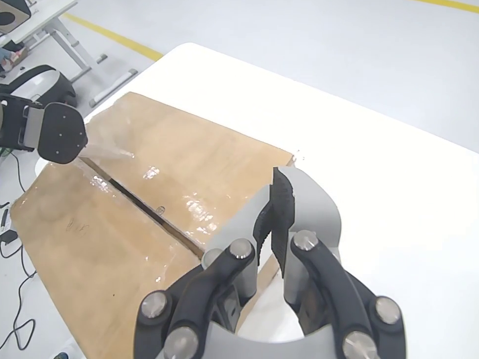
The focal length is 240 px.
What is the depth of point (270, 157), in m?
0.232
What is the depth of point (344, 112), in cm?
44.8
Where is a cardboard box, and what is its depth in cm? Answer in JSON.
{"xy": [110, 226], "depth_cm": 23.7}
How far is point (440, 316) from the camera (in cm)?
26.4
